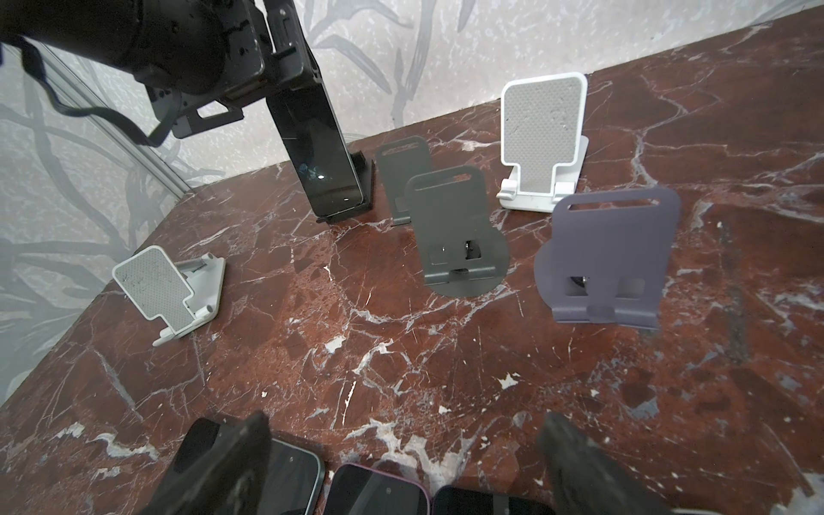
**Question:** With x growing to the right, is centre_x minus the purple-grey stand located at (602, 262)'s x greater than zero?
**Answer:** No.

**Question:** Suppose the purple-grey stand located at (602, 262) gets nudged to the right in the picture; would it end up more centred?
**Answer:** No.

